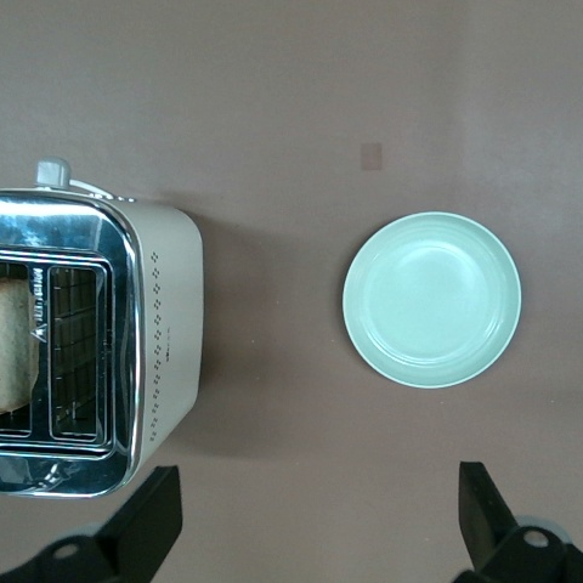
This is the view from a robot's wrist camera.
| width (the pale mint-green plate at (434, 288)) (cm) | 19.9 |
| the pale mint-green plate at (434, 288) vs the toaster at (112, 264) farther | pale mint-green plate |
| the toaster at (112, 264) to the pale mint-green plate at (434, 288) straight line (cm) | 33.0 |
